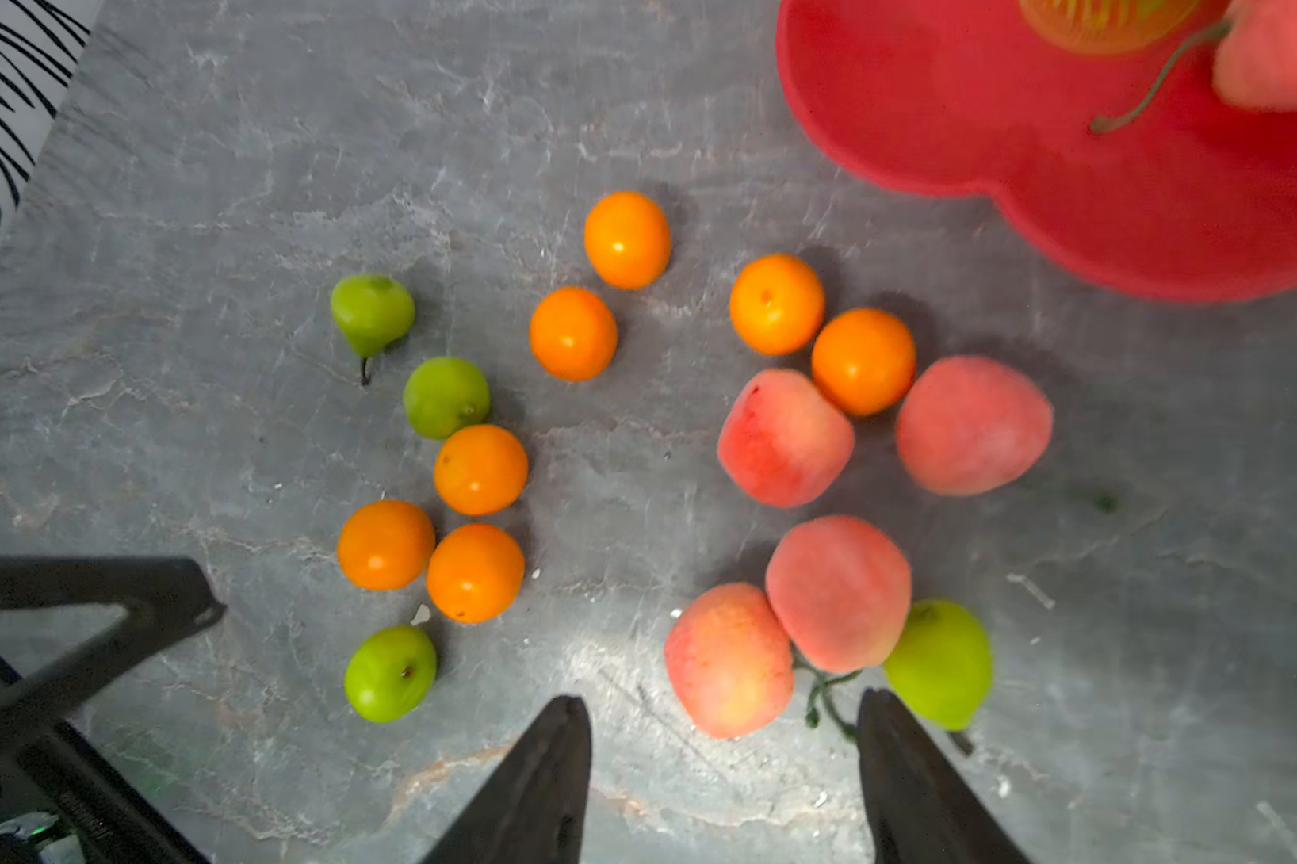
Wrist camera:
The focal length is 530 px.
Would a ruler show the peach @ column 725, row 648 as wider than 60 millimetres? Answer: No.
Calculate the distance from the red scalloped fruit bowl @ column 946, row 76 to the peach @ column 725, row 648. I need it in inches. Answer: That's roughly 7.9 inches.
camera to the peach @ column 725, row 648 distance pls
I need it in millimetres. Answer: It's roughly 159 millimetres from the lens.
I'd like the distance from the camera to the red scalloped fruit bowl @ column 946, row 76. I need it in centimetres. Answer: I'd say 19.5 centimetres.
